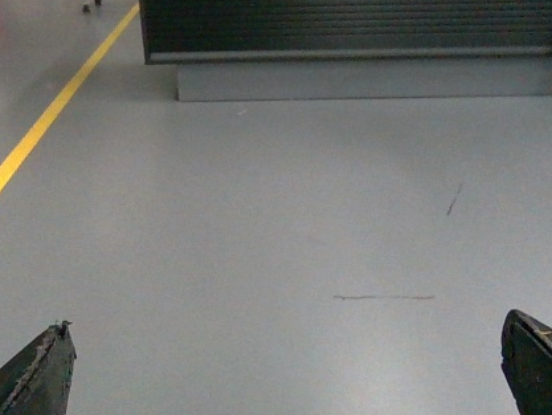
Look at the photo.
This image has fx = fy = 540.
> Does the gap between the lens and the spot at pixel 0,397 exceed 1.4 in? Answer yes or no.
yes
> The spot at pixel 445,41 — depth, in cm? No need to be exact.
About 177 cm.
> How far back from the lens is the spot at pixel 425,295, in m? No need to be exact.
Estimated at 1.01 m.
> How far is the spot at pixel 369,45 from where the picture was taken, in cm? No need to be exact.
About 176 cm.
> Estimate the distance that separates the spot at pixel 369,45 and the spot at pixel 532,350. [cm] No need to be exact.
Somewhere around 178 cm.
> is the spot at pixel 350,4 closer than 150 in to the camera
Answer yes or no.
yes
